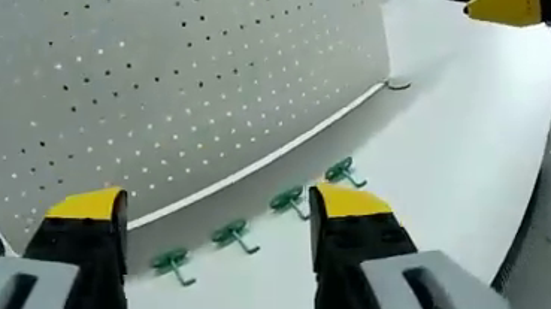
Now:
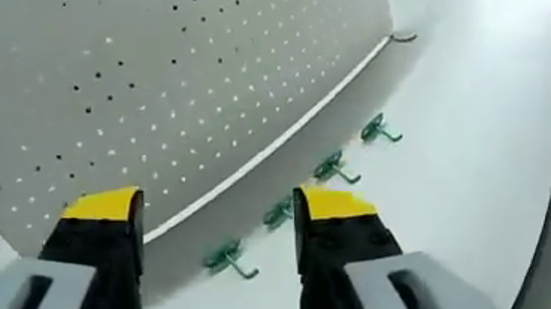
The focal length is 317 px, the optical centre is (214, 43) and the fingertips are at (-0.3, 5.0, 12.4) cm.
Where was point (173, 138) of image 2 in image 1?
[147, 147]
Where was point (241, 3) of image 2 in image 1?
[244, 28]
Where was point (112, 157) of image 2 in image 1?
[90, 154]
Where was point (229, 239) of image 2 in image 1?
[180, 248]
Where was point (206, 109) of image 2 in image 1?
[182, 126]
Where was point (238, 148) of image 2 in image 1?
[208, 167]
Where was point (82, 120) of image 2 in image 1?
[67, 117]
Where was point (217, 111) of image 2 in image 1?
[192, 129]
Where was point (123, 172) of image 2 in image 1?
[97, 169]
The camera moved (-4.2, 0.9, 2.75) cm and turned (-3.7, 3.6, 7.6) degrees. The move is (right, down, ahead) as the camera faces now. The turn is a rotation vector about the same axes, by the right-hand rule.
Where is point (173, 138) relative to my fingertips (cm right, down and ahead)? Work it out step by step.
In image 1: (147, 147)
Lens distortion: too large to triangulate
Estimated depth ≈ 33.4 cm
Right of the camera ≈ -4.5 cm
Down from the camera ≈ 10.4 cm
Offset = (right, down, depth) - fingertips = (-4.5, 10.4, 33.4) - (-0.3, 5.0, 12.4) = (-4.2, 5.4, 21.0) cm
Is that point where the fingertips would close? no
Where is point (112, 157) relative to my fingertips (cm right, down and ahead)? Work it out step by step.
In image 1: (90, 154)
Lens distortion: too large to triangulate
Estimated depth ≈ 29.9 cm
Right of the camera ≈ -10.5 cm
Down from the camera ≈ 11.8 cm
Offset = (right, down, depth) - fingertips = (-10.5, 11.8, 29.9) - (-0.3, 5.0, 12.4) = (-10.2, 6.8, 17.5) cm
Is that point where the fingertips would close? no
